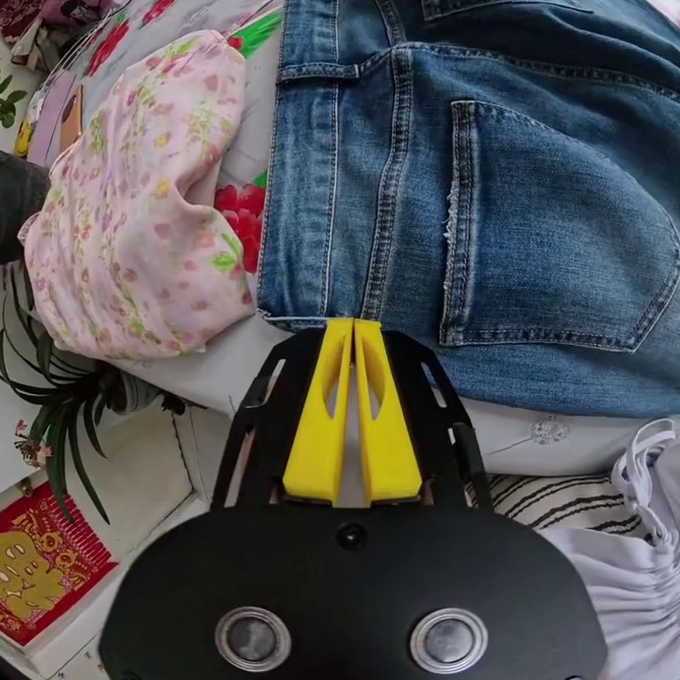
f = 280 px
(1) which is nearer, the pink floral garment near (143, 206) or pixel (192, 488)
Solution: pink floral garment near (143, 206)
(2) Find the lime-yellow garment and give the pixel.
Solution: no lime-yellow garment visible
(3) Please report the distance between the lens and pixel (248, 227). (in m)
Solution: 0.236
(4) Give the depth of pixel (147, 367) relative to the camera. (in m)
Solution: 0.323
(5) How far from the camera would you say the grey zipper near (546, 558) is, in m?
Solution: grey zipper not found
